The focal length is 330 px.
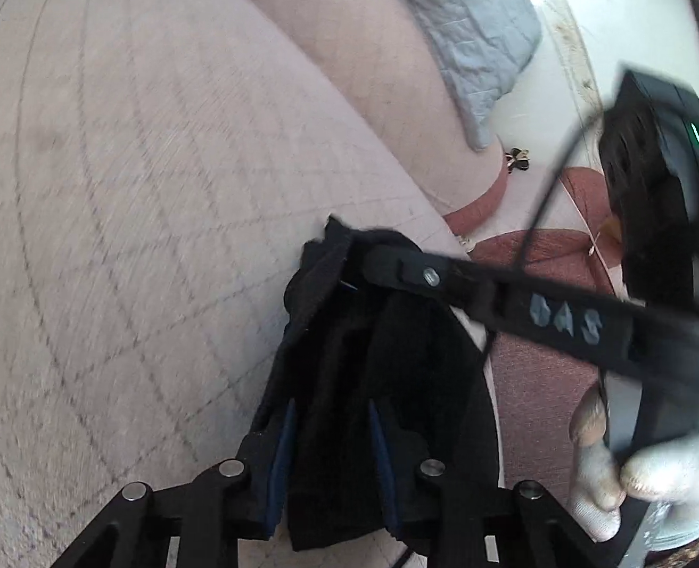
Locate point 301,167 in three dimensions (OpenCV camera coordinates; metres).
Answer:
(-0.039, -0.099, 0.262)

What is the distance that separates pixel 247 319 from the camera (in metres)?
0.16

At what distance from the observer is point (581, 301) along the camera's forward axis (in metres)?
0.07

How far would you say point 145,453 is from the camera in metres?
0.09

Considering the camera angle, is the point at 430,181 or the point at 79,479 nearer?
the point at 79,479

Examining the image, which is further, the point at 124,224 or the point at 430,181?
the point at 430,181

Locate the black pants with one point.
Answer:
(334, 335)

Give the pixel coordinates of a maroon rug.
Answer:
(547, 345)

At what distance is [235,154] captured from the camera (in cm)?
19.7

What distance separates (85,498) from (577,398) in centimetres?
80.8

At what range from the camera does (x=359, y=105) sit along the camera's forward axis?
1.700 ft

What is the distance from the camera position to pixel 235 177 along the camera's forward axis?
0.620 feet

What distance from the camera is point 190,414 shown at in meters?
0.11

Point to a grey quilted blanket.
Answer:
(472, 42)

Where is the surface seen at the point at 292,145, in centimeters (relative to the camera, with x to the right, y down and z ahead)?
(-4.7, -12.0, 26.3)

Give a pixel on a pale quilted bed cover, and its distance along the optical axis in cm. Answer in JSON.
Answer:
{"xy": [94, 228], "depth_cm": 10.2}

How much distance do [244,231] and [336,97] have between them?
0.34 metres

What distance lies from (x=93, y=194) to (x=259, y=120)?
0.530 ft

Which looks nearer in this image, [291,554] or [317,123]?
[291,554]

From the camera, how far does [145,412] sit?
9.6 centimetres

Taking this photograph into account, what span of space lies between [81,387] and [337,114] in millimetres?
399
